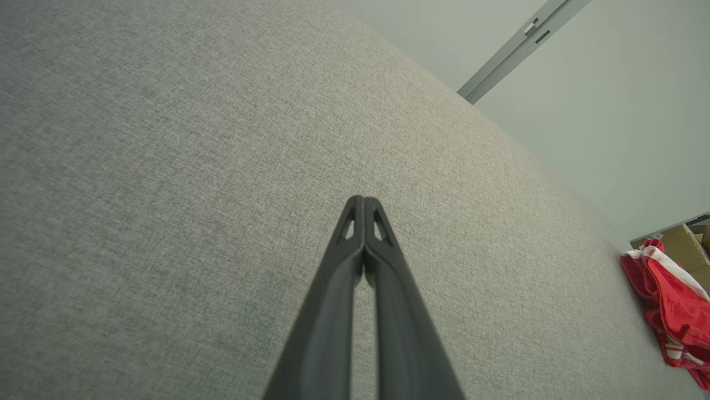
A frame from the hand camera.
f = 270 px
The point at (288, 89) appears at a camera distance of 0.206 meters.
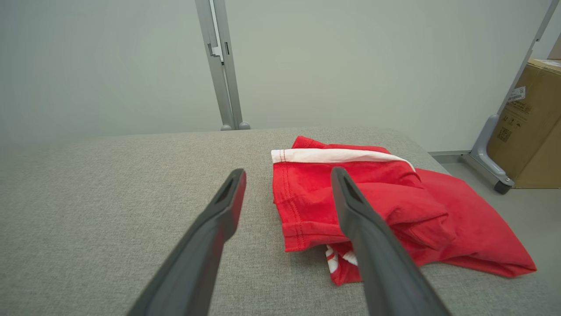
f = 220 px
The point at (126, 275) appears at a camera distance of 0.196 meters.
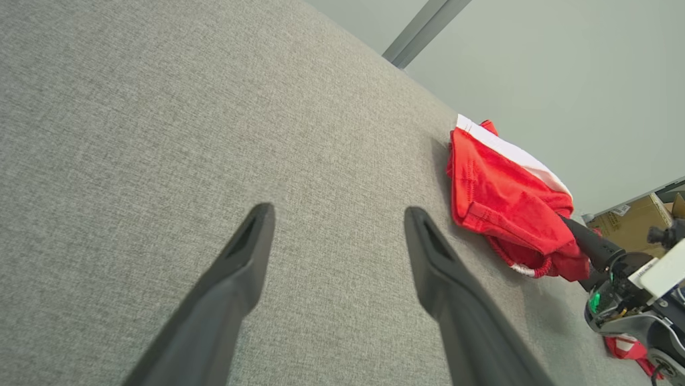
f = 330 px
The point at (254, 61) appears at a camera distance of 0.254 meters.
